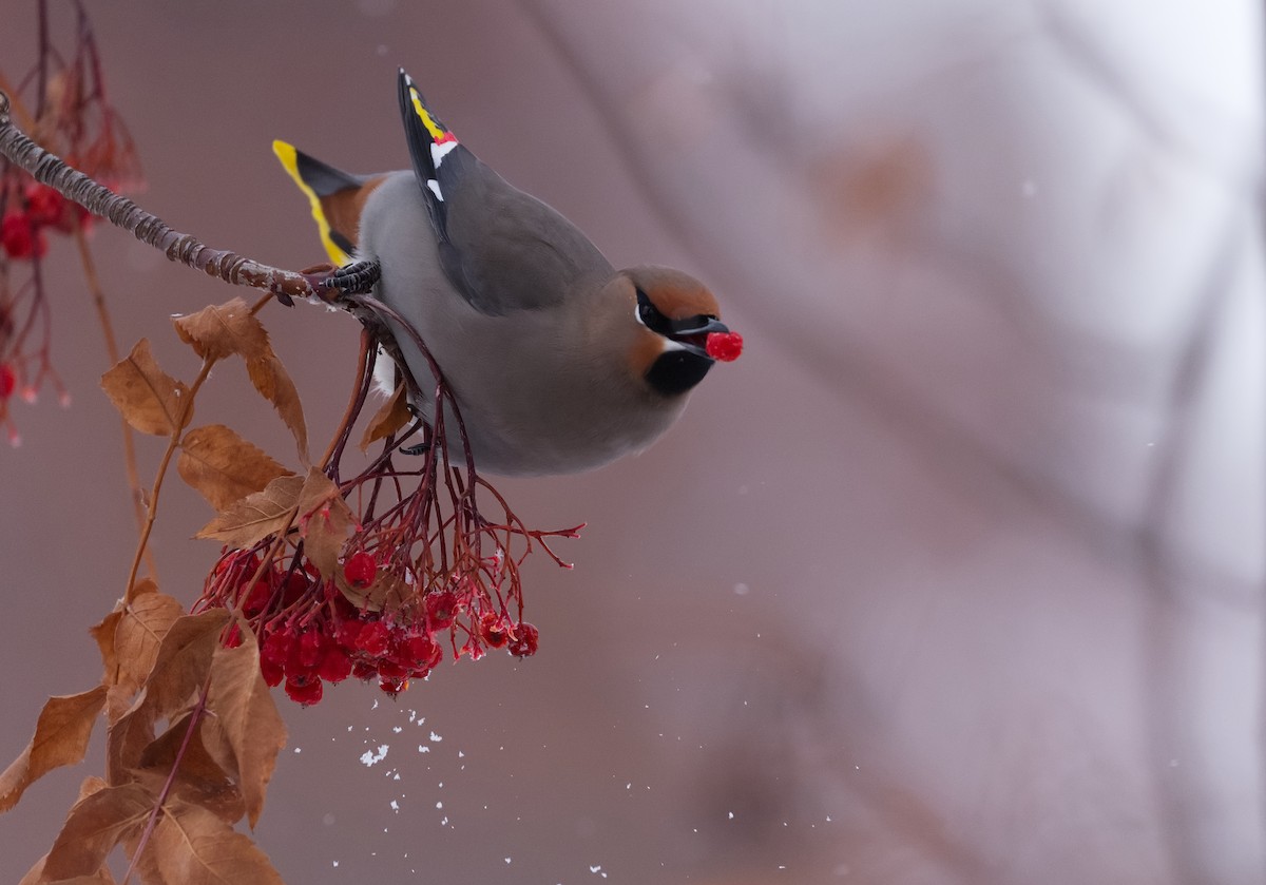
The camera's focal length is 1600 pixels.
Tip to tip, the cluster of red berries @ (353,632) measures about 9 cm.
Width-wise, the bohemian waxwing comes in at 7 cm.
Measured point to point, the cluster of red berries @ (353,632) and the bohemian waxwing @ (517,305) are 12 cm apart.
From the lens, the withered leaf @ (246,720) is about 38 cm away.
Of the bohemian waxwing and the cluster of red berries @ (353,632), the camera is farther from the bohemian waxwing.
